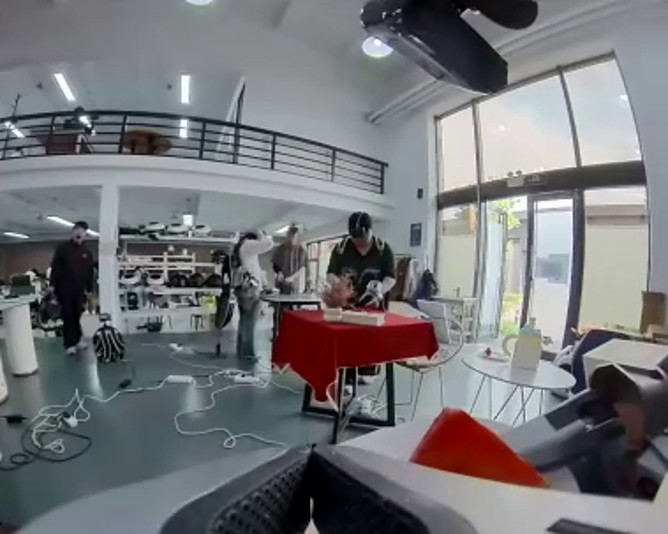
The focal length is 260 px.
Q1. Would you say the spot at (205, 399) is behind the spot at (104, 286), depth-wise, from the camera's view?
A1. no

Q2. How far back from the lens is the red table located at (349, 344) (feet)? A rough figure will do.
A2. 4

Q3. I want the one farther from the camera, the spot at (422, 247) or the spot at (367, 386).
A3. spot at (422, 247)

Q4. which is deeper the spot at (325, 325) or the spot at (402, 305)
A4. spot at (402, 305)

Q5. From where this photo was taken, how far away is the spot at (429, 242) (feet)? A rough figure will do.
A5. 16

